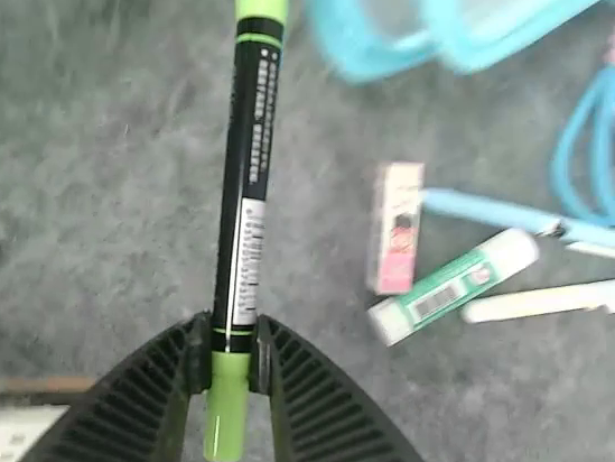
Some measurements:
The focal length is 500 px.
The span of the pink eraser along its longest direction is 6.0 cm.
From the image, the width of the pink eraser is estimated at 2.0 cm.
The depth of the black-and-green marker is 12.3 cm.
